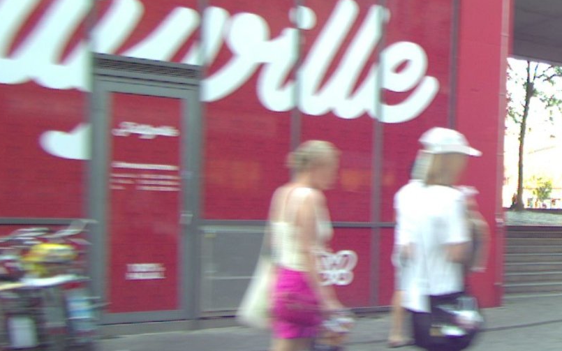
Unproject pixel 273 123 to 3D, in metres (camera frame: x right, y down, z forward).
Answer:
(-0.05, -0.54, 7.75)

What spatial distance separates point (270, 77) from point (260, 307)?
14.5 ft

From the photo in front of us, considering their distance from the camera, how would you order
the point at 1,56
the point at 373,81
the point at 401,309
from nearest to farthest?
the point at 401,309, the point at 1,56, the point at 373,81

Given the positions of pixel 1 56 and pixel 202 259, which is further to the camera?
pixel 202 259

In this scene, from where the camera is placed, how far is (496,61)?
8681 mm

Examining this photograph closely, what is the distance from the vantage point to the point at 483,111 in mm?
8579

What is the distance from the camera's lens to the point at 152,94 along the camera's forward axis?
7355 mm

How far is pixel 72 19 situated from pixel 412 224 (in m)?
4.87

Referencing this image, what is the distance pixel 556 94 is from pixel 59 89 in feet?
93.0

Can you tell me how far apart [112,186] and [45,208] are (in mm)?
609

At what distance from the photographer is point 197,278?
7.45 meters

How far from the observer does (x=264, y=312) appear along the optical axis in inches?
144

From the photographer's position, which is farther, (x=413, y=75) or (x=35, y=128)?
(x=413, y=75)

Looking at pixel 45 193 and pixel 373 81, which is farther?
pixel 373 81

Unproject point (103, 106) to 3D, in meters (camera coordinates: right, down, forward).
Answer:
(-1.63, -0.62, 7.18)

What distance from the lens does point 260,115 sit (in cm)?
770

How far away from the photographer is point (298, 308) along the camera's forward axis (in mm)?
3732

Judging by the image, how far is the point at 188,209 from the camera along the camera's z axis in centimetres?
747

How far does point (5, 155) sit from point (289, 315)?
417cm

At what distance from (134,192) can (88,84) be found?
1.06 meters

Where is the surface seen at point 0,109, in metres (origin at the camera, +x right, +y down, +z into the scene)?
(-2.44, -0.55, 6.94)

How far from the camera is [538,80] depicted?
31284 mm

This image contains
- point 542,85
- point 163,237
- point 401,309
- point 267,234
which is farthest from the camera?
point 542,85
